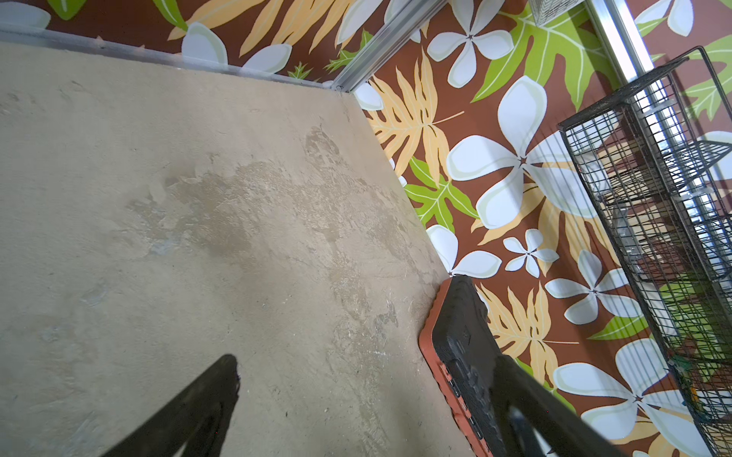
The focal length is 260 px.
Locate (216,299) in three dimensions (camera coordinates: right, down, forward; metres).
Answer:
(-0.118, 0.055, 0.206)

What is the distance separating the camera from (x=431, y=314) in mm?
427

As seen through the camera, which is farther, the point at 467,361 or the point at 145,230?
the point at 467,361

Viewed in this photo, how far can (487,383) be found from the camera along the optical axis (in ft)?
1.261

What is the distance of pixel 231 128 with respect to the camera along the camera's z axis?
278 mm

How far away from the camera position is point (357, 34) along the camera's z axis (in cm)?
47.4

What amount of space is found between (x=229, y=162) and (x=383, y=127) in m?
0.405

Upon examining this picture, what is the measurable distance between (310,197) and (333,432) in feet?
0.770

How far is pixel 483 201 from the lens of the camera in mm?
540

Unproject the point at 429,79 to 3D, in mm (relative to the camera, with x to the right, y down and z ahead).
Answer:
(130, -275, 519)

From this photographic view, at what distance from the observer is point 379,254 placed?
40.1 centimetres

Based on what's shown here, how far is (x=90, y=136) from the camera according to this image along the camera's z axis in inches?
7.23

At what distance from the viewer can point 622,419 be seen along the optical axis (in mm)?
540

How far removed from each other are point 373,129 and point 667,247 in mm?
559

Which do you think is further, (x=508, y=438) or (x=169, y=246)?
(x=169, y=246)

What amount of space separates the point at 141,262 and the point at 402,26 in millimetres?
540

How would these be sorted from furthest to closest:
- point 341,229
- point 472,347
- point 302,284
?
point 472,347 → point 341,229 → point 302,284

